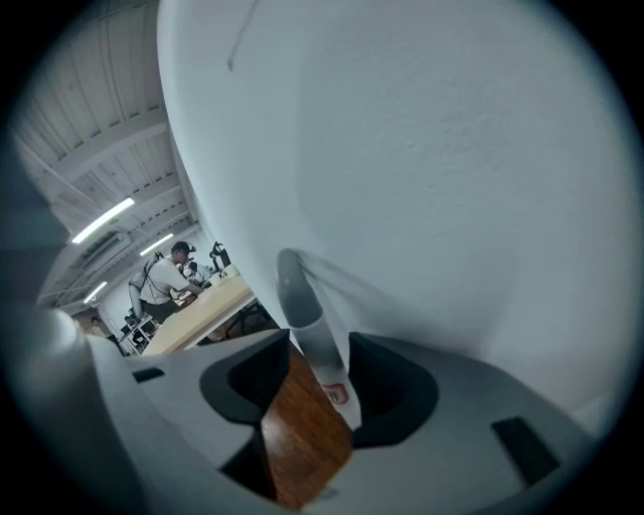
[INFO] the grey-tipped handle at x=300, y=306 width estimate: 2.0 centimeters
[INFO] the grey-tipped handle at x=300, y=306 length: 4.5 centimeters
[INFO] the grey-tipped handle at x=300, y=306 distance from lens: 8.4 centimeters
